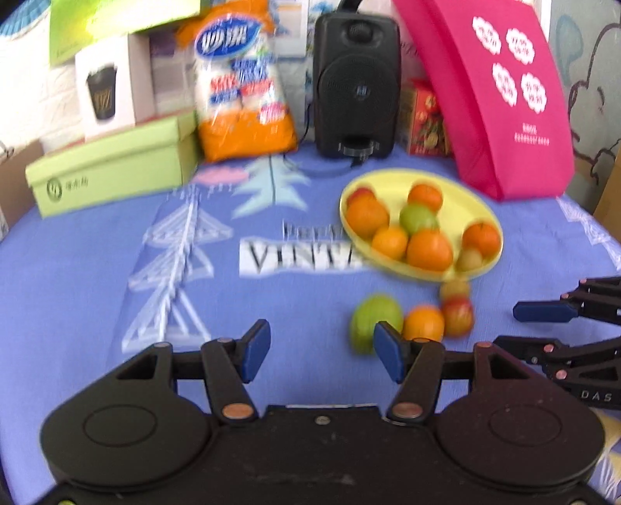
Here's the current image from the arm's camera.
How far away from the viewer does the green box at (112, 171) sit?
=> 12.0 in
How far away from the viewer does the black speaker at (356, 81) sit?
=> 13.6 in
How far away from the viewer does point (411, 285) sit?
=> 9.6 in
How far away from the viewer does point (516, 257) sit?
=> 10.8 in
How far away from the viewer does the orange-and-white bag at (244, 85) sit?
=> 14.0 in
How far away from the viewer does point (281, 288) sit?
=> 9.0 in
